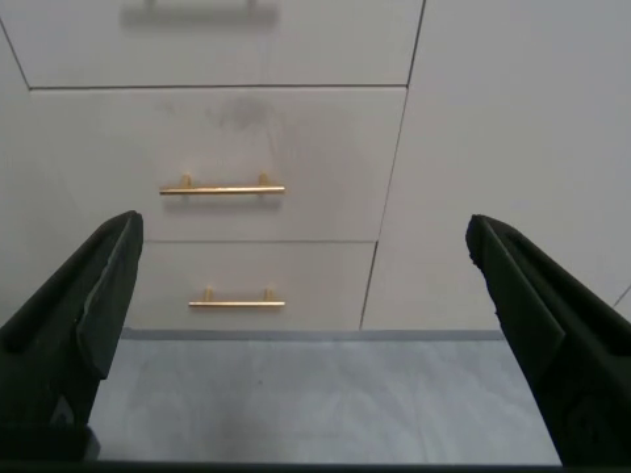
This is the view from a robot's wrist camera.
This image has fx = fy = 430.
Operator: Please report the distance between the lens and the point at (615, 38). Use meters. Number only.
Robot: 0.436
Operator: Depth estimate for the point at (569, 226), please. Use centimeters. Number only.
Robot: 62.8
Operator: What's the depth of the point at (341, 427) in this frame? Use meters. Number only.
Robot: 0.680
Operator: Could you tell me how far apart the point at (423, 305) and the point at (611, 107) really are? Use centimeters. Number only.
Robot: 38.7
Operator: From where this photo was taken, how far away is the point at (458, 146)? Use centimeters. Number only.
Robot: 51.5
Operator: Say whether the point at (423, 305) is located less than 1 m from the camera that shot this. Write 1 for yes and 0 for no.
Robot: 1
